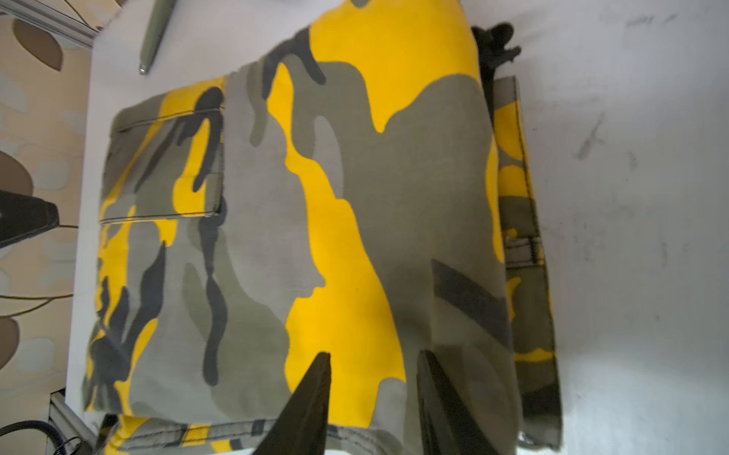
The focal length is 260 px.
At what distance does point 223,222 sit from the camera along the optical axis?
163 millimetres

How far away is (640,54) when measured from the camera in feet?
0.384

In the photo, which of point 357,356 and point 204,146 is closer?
point 357,356

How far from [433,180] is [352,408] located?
0.345 feet

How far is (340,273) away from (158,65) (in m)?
0.453

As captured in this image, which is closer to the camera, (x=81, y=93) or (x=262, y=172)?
(x=262, y=172)

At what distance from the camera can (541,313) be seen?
0.355ft

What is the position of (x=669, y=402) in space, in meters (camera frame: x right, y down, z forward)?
(0.124, 0.071, 0.106)

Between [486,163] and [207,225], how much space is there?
0.169 m

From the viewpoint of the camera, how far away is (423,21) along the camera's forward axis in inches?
4.54

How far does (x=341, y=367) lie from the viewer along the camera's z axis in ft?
0.401

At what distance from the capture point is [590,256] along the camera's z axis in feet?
0.398

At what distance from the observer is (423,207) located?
0.107 metres

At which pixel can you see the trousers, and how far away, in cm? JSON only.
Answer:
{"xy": [315, 236], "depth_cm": 13.4}

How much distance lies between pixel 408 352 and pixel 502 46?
152mm

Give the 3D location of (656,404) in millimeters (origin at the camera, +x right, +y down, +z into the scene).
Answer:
(120, 73, 108)

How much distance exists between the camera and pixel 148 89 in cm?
38.3

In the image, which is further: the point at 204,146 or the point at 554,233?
the point at 204,146
